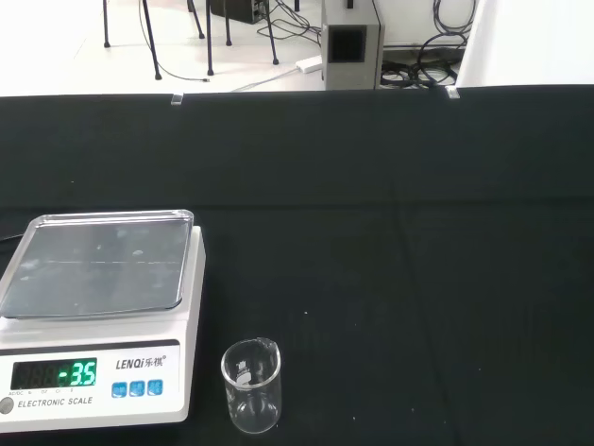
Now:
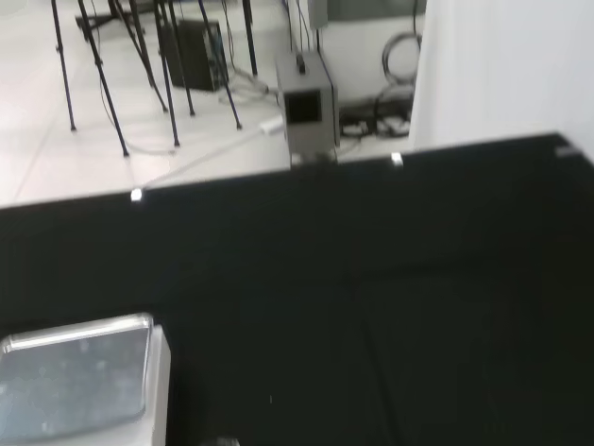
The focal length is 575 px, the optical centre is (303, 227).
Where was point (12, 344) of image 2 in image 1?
[46, 221]
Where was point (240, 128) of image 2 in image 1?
[276, 64]
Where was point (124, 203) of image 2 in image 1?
[164, 105]
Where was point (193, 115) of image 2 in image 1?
[229, 45]
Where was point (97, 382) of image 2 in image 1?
[132, 268]
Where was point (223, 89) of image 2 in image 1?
[263, 21]
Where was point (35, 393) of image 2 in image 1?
[67, 271]
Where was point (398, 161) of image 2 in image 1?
[454, 93]
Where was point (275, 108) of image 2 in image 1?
[314, 46]
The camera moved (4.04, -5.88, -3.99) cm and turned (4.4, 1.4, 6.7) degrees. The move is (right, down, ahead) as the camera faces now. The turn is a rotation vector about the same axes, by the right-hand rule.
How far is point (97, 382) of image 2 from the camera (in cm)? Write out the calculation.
Same point in image 1: (132, 268)
Lens distortion: small
Without the rotation = (132, 268) rotated by (-4.4, -1.4, -6.7) degrees = (124, 334)
Shift in y = 334 - 382 = -48 px
Pixels from centre = 334 - 227 = 107 px
Depth = (focal length × move down - pixels from centre × move ahead) / shift = (575 × (-5.88) - 107 × (-3.99)) / (-48) = (-3381 - (-426.93)) / (-48) = -2954.07 / (-48) = 61.5 cm
